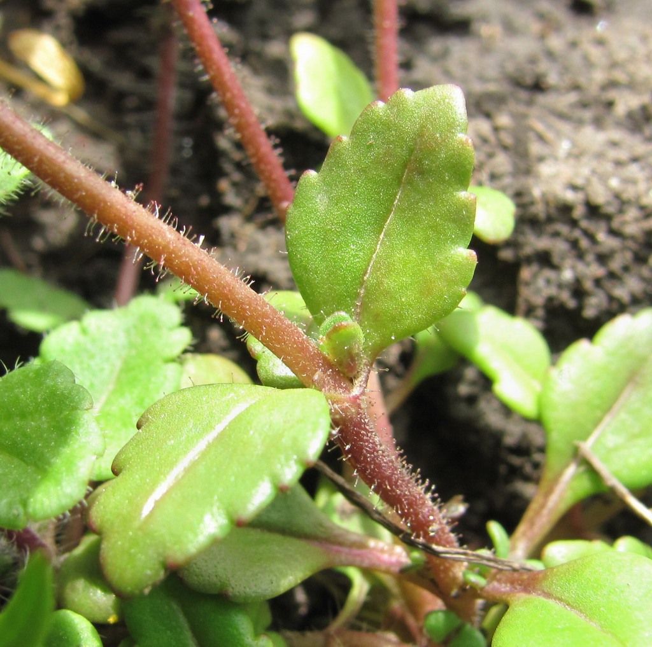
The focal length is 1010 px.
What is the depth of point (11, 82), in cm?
5.5
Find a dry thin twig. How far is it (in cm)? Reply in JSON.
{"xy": [410, 539], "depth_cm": 3.6}
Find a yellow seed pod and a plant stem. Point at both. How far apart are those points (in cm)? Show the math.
Yellow seed pod: at (48, 65), depth ≈ 5.5 cm
Plant stem: at (156, 153), depth ≈ 5.3 cm
Gap in the image plane ≈ 0.8 cm
Depth gap = 5.5 − 5.3 = 0.2 cm
Distance = √(gap in the image plane² + depth gap²) = √(0.8² + 0.2²) = 0.8 cm
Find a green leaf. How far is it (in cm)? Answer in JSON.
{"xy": [388, 218], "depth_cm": 3.5}
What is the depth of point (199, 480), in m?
0.03
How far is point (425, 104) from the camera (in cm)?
3.4
